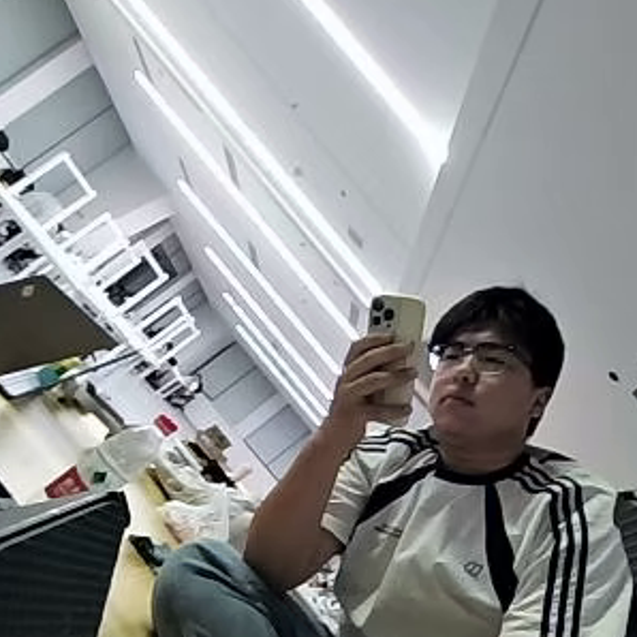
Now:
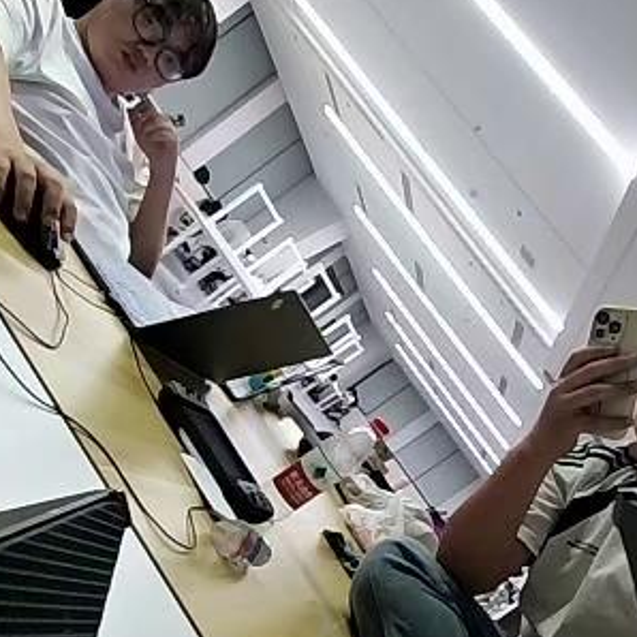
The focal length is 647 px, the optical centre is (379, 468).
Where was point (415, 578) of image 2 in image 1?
[217, 581]
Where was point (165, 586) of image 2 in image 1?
out of view
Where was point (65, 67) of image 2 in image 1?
out of view
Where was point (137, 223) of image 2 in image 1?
out of view
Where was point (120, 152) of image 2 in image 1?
out of view
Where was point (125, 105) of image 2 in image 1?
out of view
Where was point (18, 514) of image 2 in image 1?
on the gripper
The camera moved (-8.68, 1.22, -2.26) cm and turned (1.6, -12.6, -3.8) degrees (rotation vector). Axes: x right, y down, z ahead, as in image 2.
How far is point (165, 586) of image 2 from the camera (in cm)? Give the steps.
Match in image 1: out of view, so can't triangulate
Estimated depth: about 48.9 cm
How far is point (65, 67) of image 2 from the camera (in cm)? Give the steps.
Match in image 1: out of view, so can't triangulate
Estimated depth: about 105.8 cm
